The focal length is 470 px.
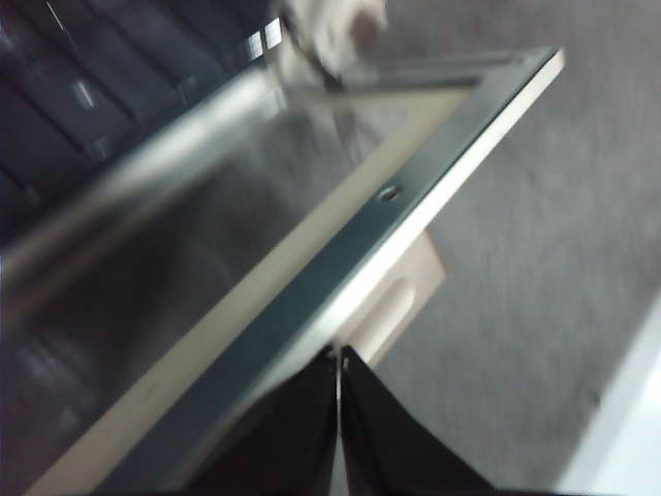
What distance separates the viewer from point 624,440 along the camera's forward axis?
0.991 ft

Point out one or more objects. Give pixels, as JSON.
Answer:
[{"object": "handle", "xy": [400, 301]}]

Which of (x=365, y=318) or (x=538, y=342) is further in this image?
(x=538, y=342)

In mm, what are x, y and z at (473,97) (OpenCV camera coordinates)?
(45, -50, 156)

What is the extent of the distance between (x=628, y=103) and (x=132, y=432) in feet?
1.502

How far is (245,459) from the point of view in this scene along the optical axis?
0.238 feet

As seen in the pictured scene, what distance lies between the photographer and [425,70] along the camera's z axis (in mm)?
197

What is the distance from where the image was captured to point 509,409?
29.1 centimetres

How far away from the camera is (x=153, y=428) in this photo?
0.343 feet

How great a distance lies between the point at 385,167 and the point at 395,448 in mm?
93

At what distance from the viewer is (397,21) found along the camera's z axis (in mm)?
380

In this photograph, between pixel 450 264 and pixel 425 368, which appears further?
pixel 450 264

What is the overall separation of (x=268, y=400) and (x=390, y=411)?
0.030m

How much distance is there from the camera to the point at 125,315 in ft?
0.821

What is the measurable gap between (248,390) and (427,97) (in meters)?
0.126

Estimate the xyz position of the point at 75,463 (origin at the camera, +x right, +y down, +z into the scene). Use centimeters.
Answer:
(-6.1, 5.0, 10.8)

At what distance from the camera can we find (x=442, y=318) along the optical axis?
301mm

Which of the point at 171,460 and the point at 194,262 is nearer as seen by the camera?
the point at 171,460
